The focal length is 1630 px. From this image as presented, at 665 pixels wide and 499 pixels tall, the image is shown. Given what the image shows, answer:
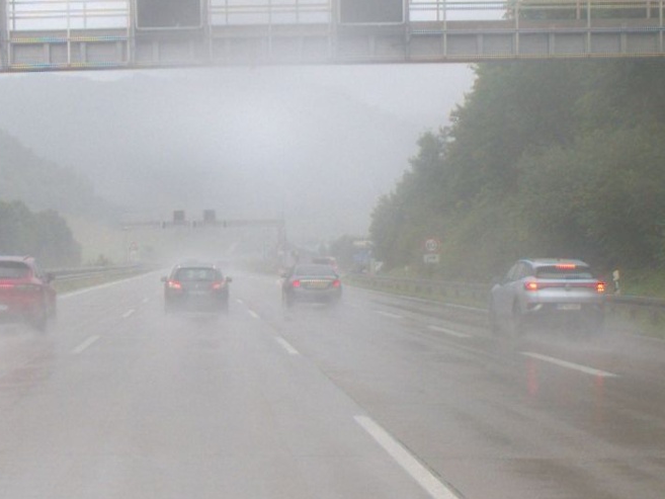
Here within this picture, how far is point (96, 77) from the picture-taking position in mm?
33356

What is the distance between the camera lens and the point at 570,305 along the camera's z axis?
108ft

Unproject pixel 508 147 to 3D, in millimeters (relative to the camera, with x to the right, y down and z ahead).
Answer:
(3614, -1998, 33910)

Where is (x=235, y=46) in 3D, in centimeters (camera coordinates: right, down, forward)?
(-201, -400, 3366)

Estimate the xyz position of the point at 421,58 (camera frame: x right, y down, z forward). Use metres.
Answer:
(1.84, -3.77, 33.99)

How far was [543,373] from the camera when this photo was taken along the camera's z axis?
33203 mm

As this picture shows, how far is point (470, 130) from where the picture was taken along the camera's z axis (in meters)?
33.8

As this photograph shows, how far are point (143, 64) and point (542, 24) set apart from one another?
832 cm

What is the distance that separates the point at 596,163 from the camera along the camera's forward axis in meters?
54.0

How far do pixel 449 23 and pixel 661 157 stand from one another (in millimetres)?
21172

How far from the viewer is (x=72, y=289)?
3360 cm

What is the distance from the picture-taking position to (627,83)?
73.2 meters

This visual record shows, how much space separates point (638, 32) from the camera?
34518mm

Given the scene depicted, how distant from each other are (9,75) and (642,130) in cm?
2679

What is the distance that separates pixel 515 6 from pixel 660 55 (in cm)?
325

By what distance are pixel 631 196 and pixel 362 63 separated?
2157 centimetres

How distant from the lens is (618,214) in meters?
54.4

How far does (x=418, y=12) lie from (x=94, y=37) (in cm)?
668
